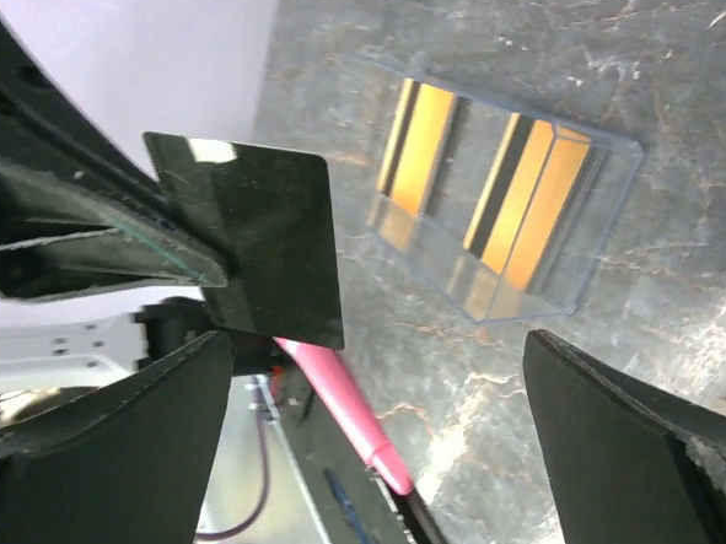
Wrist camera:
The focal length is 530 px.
<question>Could you tell me how far apart the surface at (x=493, y=152) and the surface at (x=652, y=275) really are?</question>
<answer>roughly 12.3 centimeters</answer>
<question>I'd like to know the distance between the surface at (x=345, y=41) and the surface at (x=155, y=28).</question>
<answer>roughly 30.9 centimeters</answer>
<question>Less than 15 centimeters between the lens and the surface at (x=652, y=275)? Return a boolean.</question>
<answer>false</answer>
<question>Let me know the depth of the surface at (x=493, y=152).</question>
<answer>roughly 31.7 centimeters</answer>
<question>Find the distance between the surface at (x=127, y=468) and the camera.</question>
<answer>roughly 8.9 centimeters</answer>
<question>Tell me if the surface at (x=144, y=60) is nearer to the camera than 50 centimeters. Return a boolean.</question>
<answer>false</answer>
